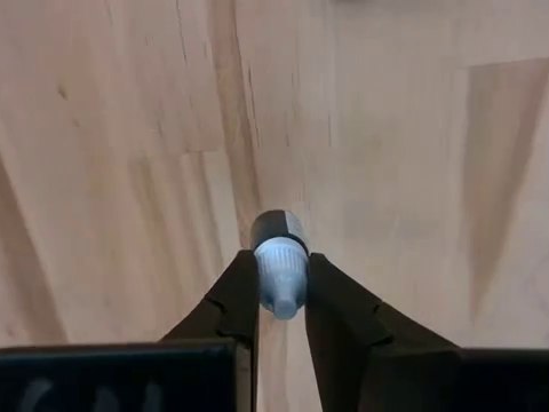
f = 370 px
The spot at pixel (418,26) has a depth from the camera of 0.136 m.
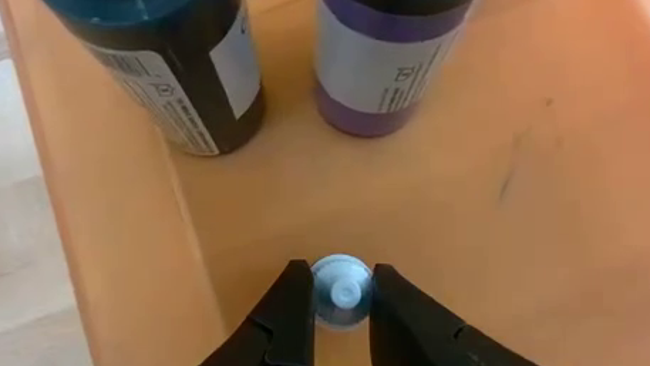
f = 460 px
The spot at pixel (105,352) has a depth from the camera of 0.132 m.
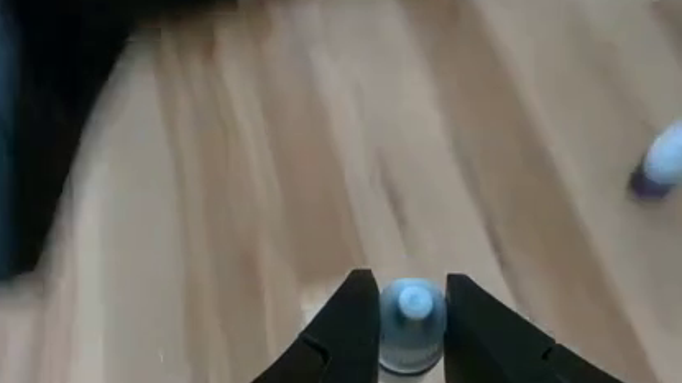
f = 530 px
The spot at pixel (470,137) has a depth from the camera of 0.261 m.
